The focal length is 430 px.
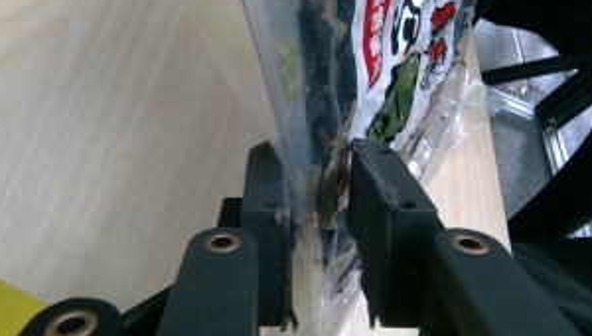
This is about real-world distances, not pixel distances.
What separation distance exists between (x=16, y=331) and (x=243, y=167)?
3.99 inches

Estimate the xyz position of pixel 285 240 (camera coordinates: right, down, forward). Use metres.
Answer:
(-0.002, 0.013, 0.080)

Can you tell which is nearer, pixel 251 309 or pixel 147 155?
pixel 251 309

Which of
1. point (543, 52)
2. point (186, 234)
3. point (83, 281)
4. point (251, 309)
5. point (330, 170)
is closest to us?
point (251, 309)

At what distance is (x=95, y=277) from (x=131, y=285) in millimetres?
12

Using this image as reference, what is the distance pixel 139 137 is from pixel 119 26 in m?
0.07

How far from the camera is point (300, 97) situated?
0.09m

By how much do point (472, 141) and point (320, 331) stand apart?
0.15 m

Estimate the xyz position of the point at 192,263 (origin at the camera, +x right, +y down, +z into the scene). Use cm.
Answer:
(-1.6, 1.5, 6.6)

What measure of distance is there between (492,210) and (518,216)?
255 mm

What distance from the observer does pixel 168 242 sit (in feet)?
0.52

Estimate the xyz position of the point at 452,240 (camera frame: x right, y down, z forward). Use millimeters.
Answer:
(26, 12, 73)

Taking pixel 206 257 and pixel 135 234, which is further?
pixel 135 234

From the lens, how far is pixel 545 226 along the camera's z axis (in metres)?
0.42

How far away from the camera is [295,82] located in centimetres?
8.9

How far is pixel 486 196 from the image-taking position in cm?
22.7

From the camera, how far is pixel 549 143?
1385 mm

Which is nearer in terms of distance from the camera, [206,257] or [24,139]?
[206,257]

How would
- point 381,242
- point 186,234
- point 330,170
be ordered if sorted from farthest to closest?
point 186,234, point 330,170, point 381,242

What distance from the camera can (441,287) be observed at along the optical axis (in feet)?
0.22

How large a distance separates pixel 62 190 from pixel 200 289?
0.385 ft

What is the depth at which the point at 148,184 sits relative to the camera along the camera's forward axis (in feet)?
0.55

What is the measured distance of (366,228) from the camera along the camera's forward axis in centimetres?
8.9
